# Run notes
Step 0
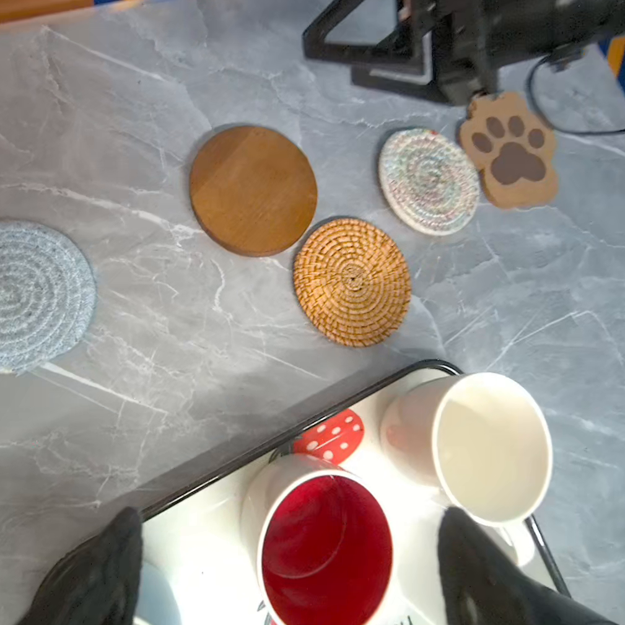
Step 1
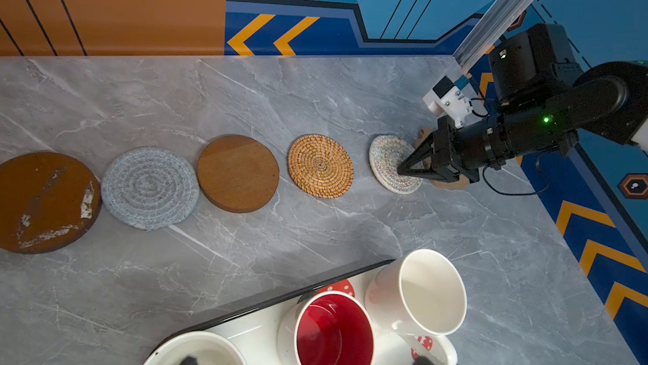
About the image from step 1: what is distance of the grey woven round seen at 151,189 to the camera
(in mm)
348

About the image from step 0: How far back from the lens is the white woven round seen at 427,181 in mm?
402

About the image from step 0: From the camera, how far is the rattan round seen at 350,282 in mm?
363

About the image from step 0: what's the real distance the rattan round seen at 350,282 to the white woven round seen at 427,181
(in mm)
129

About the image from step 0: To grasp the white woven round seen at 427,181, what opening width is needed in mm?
110

